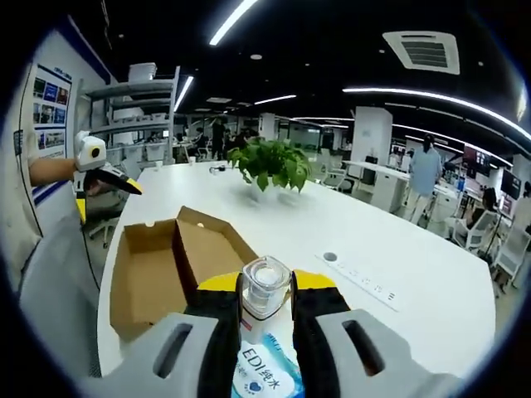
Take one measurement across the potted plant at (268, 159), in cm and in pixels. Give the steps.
Physical size: about 17.6 cm
Edges: (268, 141), (269, 184)
Size in the image = sqrt((269 - 268)^2 + (184 - 141)^2) = 43 px
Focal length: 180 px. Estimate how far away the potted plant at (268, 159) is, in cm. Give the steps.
Distance = focal length * physical size / size in the image = 180 * 17.6 / 43 = 73.7 cm
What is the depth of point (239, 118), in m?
5.729
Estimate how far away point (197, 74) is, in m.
3.274
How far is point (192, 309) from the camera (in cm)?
6.0
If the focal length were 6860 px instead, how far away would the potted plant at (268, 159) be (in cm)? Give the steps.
Distance = focal length * physical size / size in the image = 6860 * 17.6 / 43 = 2807.8 cm
